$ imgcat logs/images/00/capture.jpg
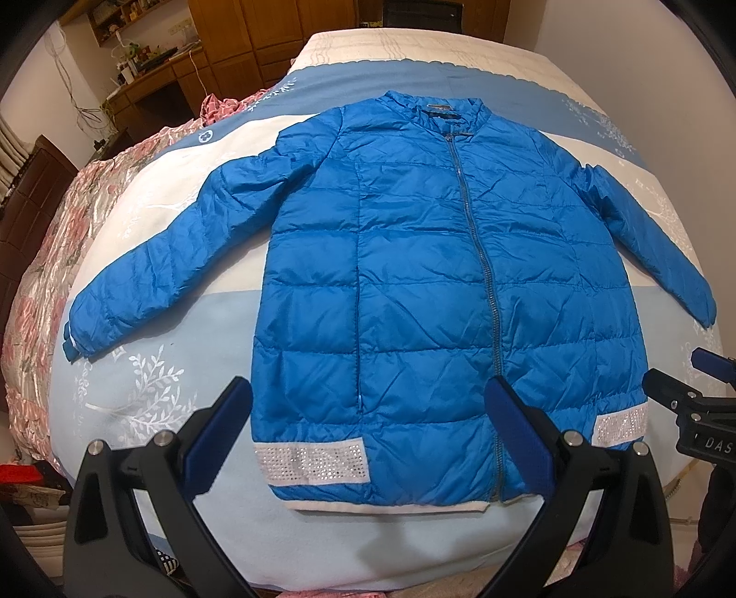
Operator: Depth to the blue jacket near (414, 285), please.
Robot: 9.9 inches
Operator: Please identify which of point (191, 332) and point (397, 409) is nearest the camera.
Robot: Point (397, 409)
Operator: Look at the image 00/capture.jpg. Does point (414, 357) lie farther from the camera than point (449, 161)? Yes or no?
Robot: No
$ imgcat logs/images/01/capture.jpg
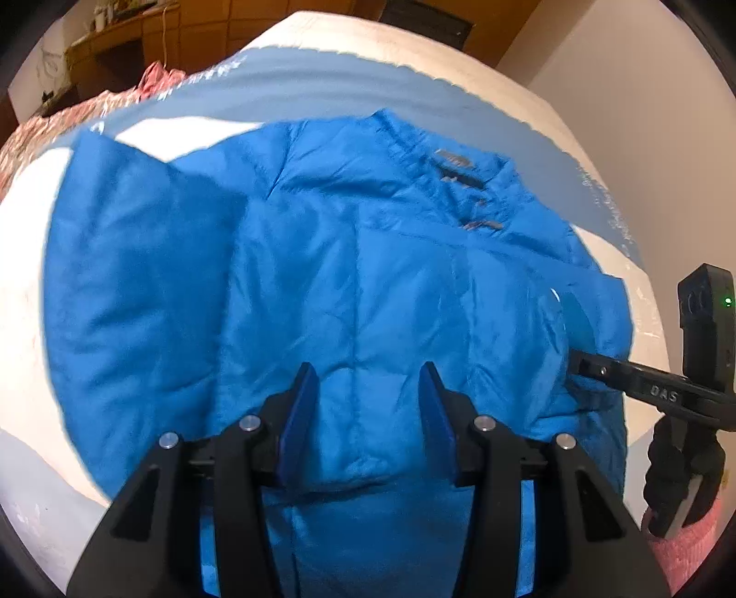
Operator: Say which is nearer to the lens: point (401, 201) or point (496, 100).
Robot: Point (401, 201)
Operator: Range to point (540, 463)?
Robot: 2.4 inches
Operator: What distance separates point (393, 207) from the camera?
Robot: 7.9 inches
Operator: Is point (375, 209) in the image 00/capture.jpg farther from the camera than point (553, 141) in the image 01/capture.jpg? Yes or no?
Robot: No
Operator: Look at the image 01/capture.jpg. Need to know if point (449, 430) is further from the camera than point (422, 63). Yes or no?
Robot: No
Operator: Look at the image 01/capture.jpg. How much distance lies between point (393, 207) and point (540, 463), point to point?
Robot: 7.3 inches
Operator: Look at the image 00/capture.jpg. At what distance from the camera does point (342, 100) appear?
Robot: 16.6 inches
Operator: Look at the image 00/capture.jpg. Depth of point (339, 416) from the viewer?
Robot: 8.5 inches
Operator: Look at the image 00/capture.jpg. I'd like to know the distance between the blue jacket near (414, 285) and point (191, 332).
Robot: 9.9 inches
